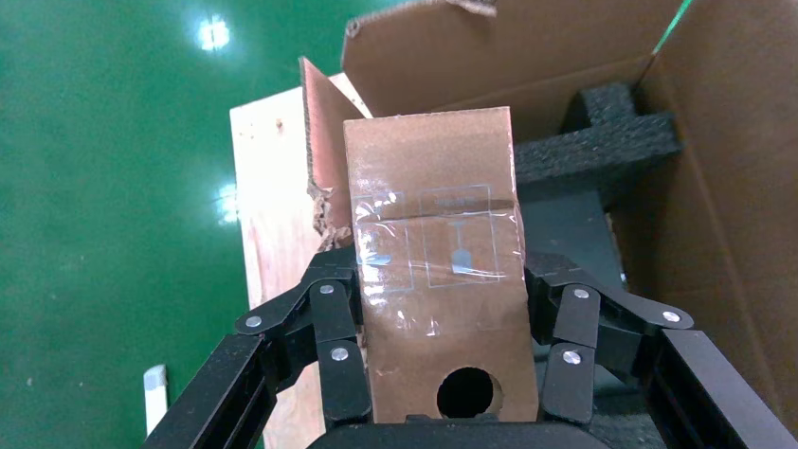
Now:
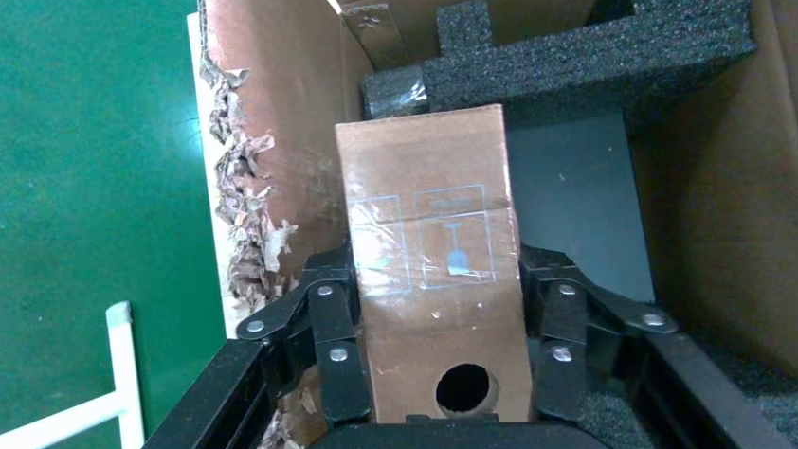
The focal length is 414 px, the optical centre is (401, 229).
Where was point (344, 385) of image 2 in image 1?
on the gripper
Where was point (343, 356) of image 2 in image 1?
on the gripper
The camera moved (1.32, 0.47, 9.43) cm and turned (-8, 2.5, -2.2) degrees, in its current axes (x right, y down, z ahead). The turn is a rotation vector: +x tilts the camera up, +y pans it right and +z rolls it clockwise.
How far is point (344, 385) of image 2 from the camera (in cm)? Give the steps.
In image 1: it moves with the camera, so can't triangulate
Depth ≈ 8.8 cm
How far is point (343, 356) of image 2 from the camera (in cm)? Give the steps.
In image 1: it moves with the camera, so can't triangulate
Depth ≈ 9.7 cm
